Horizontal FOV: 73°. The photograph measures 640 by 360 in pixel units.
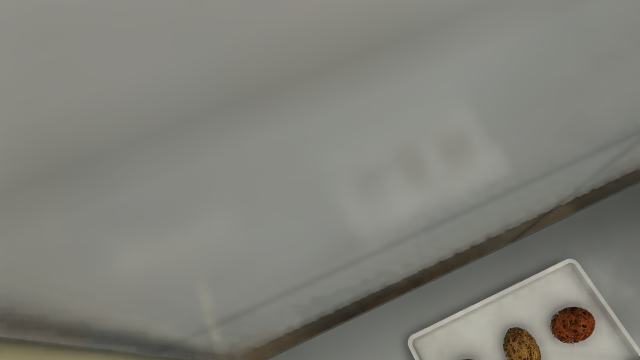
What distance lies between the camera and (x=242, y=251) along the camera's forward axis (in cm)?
35.2

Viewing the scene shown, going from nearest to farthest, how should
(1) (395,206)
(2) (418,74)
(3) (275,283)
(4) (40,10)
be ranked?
(4) (40,10) → (2) (418,74) → (1) (395,206) → (3) (275,283)

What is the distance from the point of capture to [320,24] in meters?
0.169

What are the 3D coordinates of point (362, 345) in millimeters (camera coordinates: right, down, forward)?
(80, 310, 817)

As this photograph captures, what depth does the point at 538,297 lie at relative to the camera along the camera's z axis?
83.5 cm

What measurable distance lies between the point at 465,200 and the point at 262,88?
1.325ft

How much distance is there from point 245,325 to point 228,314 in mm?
112

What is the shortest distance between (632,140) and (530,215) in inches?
10.84

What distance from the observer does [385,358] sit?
2.644 ft

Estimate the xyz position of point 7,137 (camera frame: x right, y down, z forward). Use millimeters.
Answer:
(-109, -15, 152)

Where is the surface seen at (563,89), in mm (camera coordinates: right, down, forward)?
(192, -72, 344)

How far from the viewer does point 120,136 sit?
6.92 inches

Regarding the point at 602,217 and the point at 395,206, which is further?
the point at 602,217

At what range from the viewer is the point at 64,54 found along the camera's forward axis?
0.134m

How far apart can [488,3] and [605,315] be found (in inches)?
32.58

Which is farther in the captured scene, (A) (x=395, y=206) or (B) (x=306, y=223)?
(A) (x=395, y=206)

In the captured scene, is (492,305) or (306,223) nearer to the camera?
(306,223)

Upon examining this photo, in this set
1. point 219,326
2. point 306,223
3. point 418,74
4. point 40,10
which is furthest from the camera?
point 219,326

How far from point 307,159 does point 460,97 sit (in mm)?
106

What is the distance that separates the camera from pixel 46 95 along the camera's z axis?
5.66 inches

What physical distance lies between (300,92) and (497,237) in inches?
35.14

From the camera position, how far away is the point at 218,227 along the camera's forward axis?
0.959ft

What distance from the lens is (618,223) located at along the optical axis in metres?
0.890
